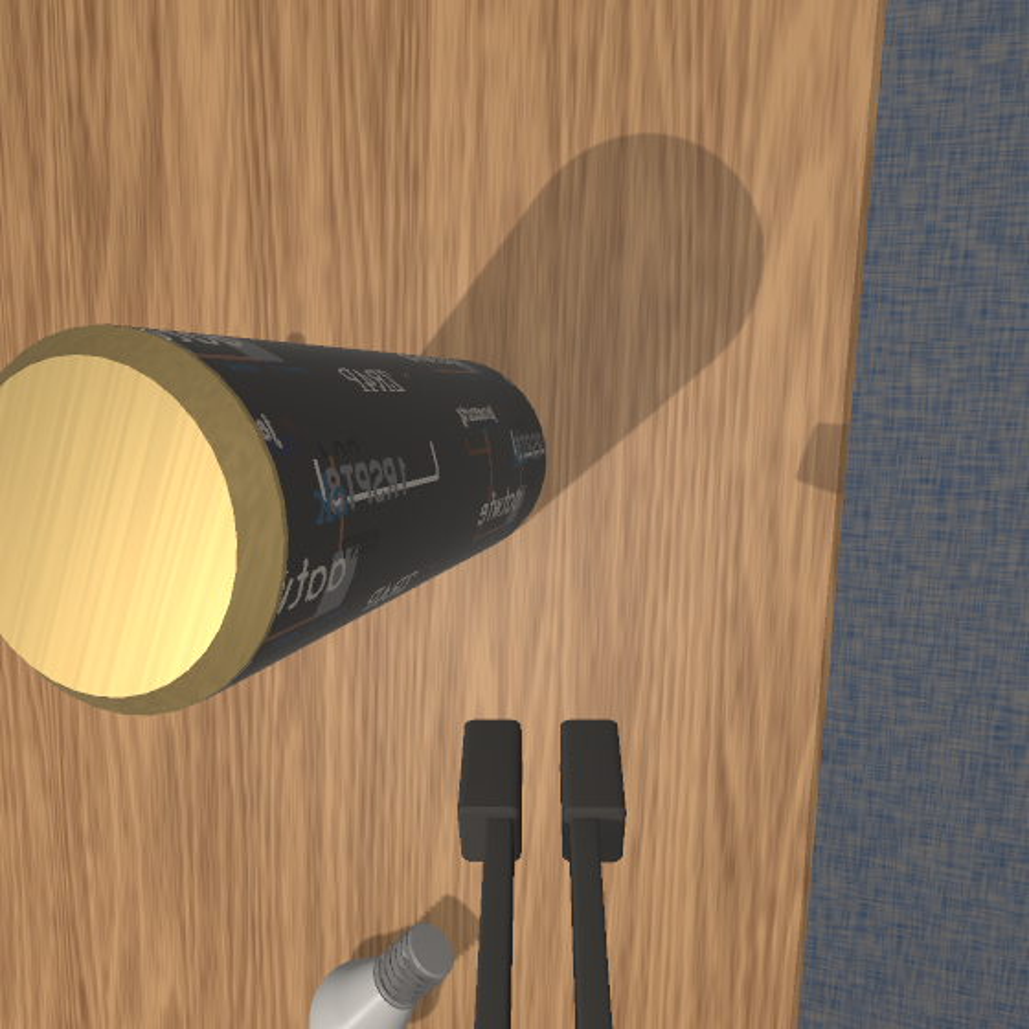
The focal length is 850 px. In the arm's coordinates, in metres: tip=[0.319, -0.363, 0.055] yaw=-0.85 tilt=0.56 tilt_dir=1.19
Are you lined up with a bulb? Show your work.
Bulb: at (383, 983)
Going straight down, the gripper lands at: (650, 584)
Offset right in the image ≈ -0.072 m
Offset up in the image ≈ -0.117 m
Image right, in the arm's axes = (cos(yaw), sin(yaw)) = (cos(-0.85), sin(-0.85)) = (0.660, -0.751)
Image up, in the arm's axes = (-sin(yaw), cos(yaw)) = (0.751, 0.660)
Move = offset right × image right + offset up × image up = -0.072 × (0.660, -0.751) + (-0.117) × (0.751, 0.660) = (-0.135, -0.023) m
New position = tip + move = (0.319, -0.363) + (-0.135, -0.023) = (0.184, -0.386) m
Length of the move = √((-0.135)² + (-0.023)²) = 0.137 m
Lined up (within 0.02 m)? 0.137 ≥ 0.02, so no
